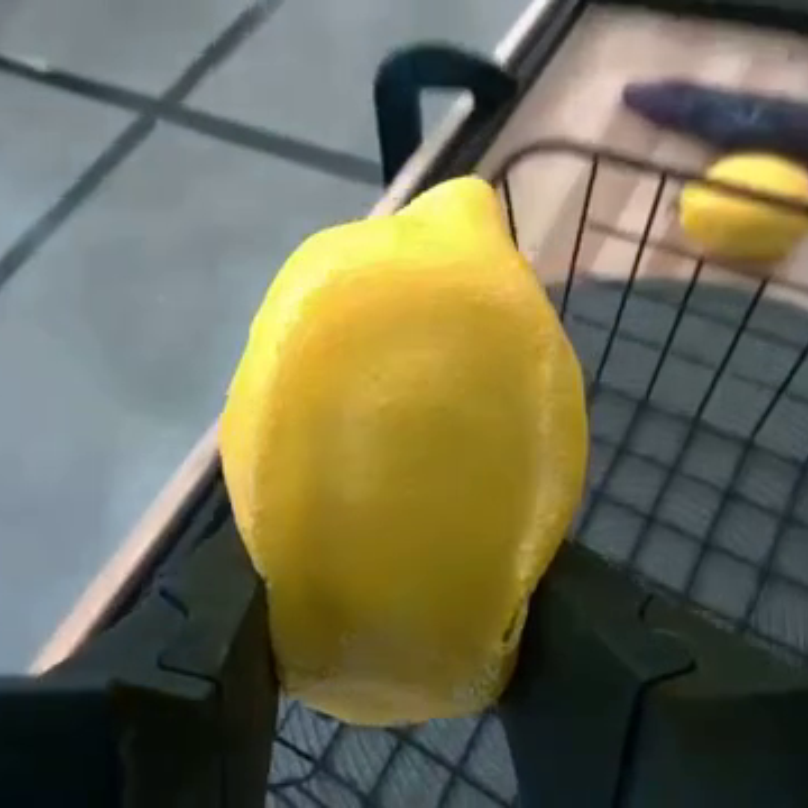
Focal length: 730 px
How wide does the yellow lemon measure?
About 4.1 cm.

